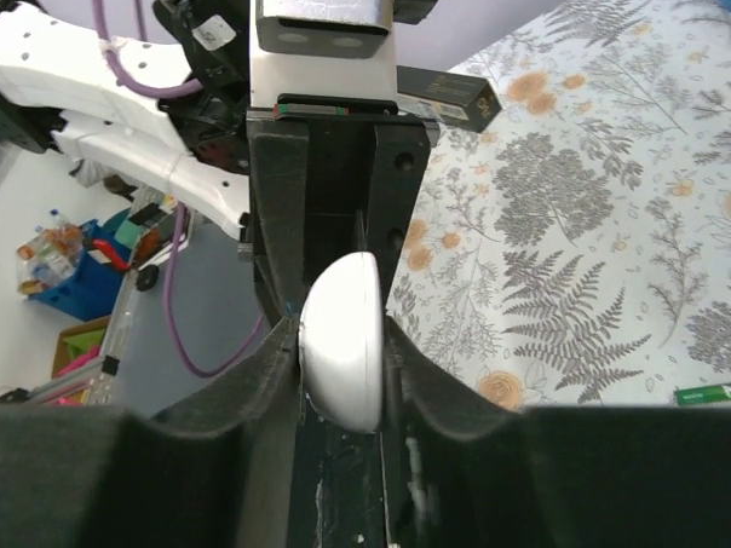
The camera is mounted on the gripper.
how far r the fingers from the green battery at pixel 695,396
A rough figure will do.

0.28 m.

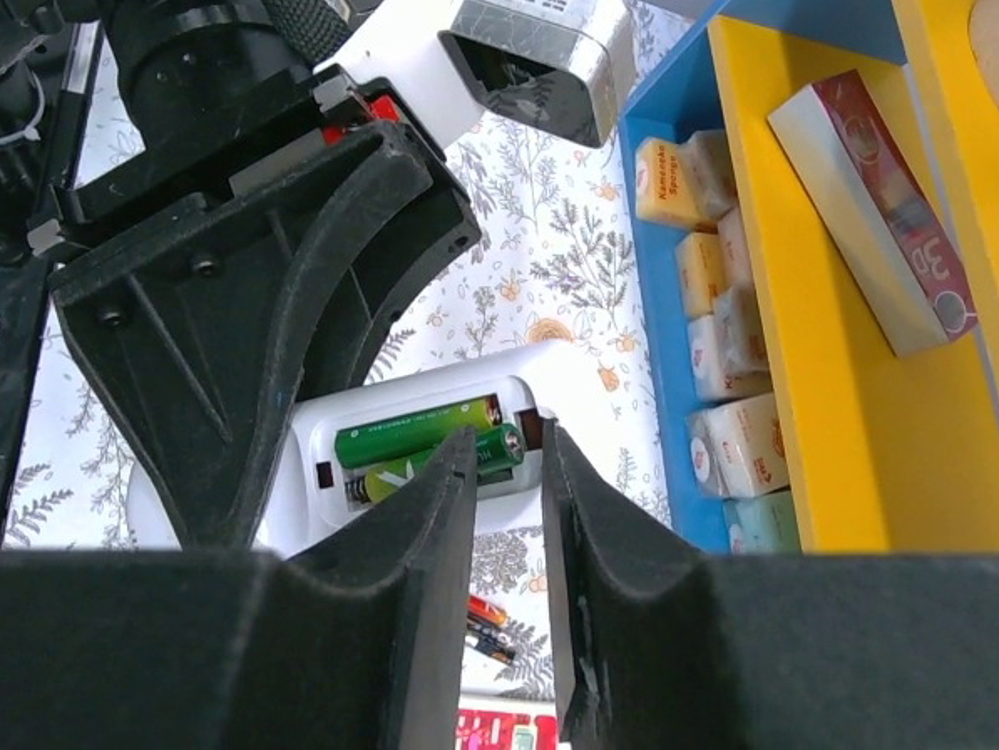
how far r the fingers from the green battery at pixel 394,439
A rough figure will do.

0.03 m.

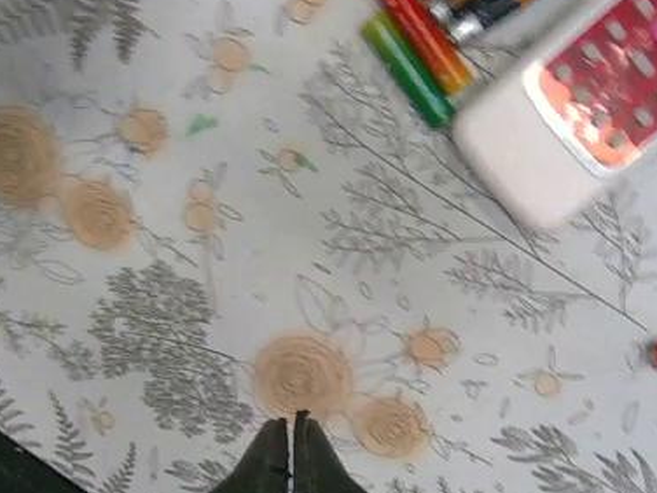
how far r the fingers from the green battery at pixel 380,32
A rough figure will do.

0.15 m.

